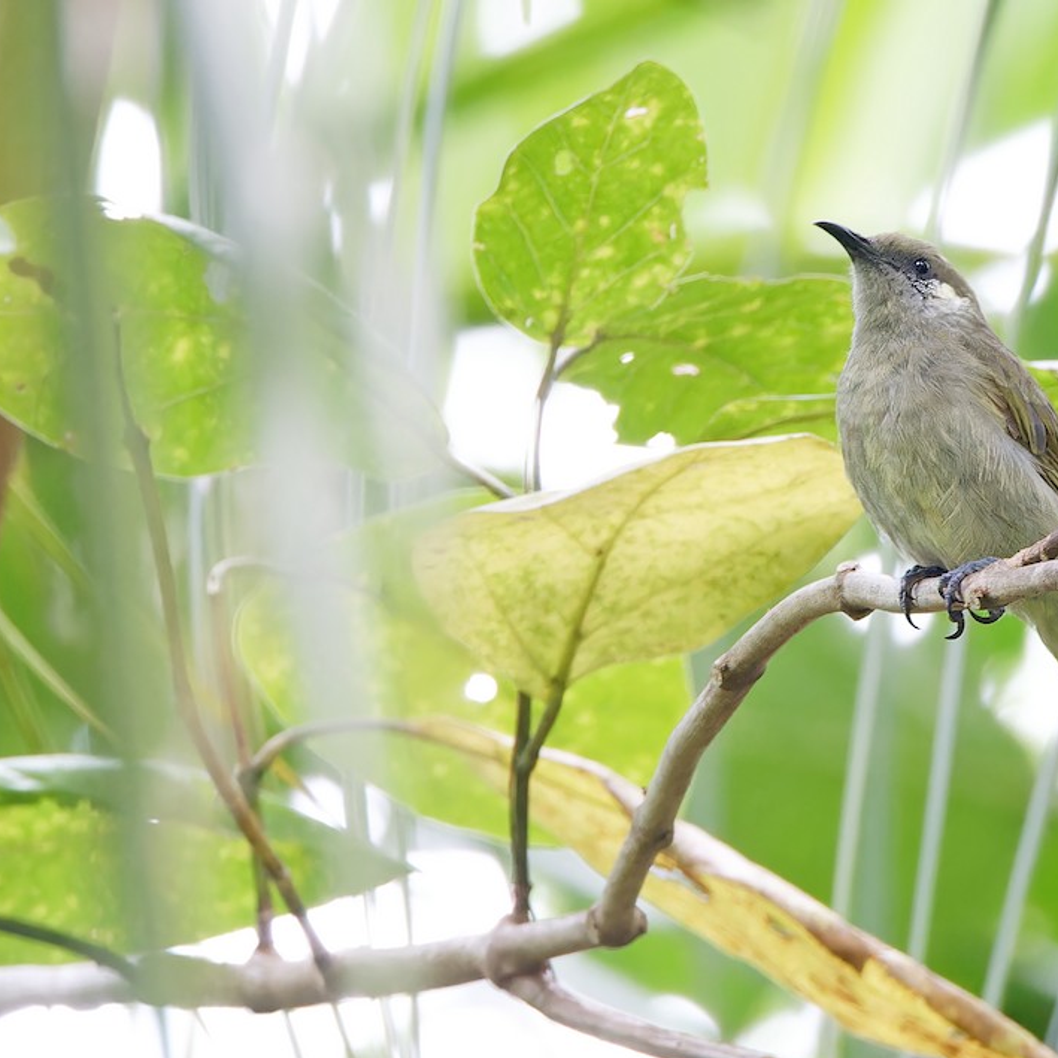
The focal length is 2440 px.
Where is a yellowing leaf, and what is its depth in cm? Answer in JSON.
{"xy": [776, 925], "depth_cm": 49.6}
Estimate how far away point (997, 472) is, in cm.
77.0
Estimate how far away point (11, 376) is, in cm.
46.9
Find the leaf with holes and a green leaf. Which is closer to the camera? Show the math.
Leaf with holes: pixel (634, 558), depth ≈ 47.7 cm
Green leaf: pixel (432, 679), depth ≈ 53.5 cm
Depths: 47.7 < 53.5
Closer to the camera: leaf with holes
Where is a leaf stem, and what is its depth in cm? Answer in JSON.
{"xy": [184, 678], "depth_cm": 43.2}
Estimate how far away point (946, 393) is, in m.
0.784
